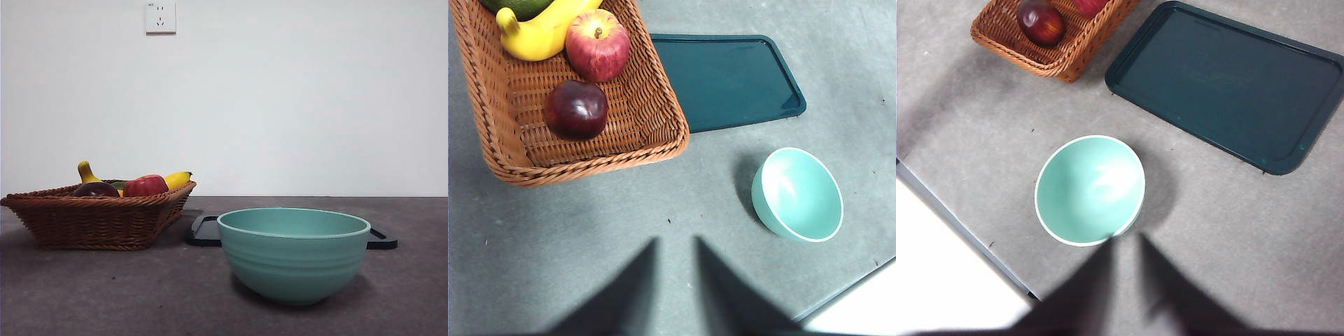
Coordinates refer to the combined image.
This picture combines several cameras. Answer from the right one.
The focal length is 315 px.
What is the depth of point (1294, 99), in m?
0.36
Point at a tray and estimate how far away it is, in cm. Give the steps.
Location: (1225, 84)
Endpoints: (1138, 30), (1327, 126)
Apparent size = √((1327 - 1138)² + (126 - 30)²) = 212 px
True size ≈ 27.1 cm
Depth = focal length · true size / apparent size = 315 · 27.1 / 212 = 40.3 cm
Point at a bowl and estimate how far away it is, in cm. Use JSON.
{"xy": [1090, 189], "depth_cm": 38.0}
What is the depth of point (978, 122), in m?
0.47
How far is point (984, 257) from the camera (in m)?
0.39
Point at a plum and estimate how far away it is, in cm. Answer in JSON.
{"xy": [1041, 23], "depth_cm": 44.0}
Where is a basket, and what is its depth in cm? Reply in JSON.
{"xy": [1056, 69], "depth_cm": 38.9}
